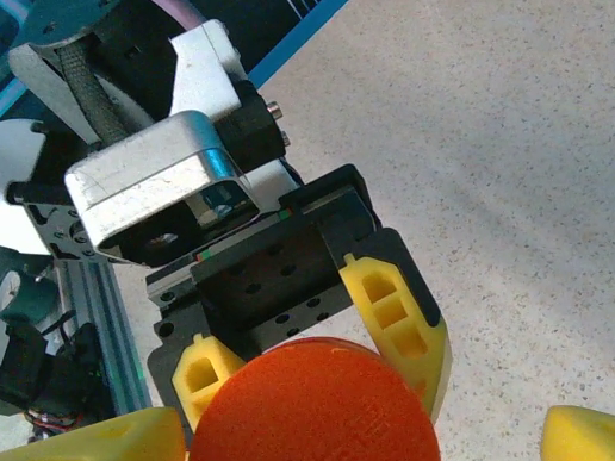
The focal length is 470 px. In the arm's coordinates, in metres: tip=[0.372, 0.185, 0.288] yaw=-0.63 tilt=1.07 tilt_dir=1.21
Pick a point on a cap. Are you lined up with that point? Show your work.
Cap: pixel (315, 442)
Where the gripper would land if lowered straight down: (361, 430)
Gap right in the image ≈ -0.007 m
Gap up in the image ≈ -0.002 m
Image right, in the arm's axes = (cos(yaw), sin(yaw)) = (cos(-0.63), sin(-0.63)) = (0.808, -0.589)
Image up, in the arm's axes = (-sin(yaw), cos(yaw)) = (0.589, 0.808)
Move = gap right × image right + gap up × image up = -0.007 × (0.808, -0.589) + (-0.002) × (0.589, 0.808) = (-0.007, 0.003) m
Target = tip + move = (0.372, 0.185) + (-0.007, 0.003) = (0.365, 0.188) m
Distance to move = √((-0.007)² + 0.003²) = 0.008 m
Lined up (within 0.02 m)? 0.008 < 0.02, so yes
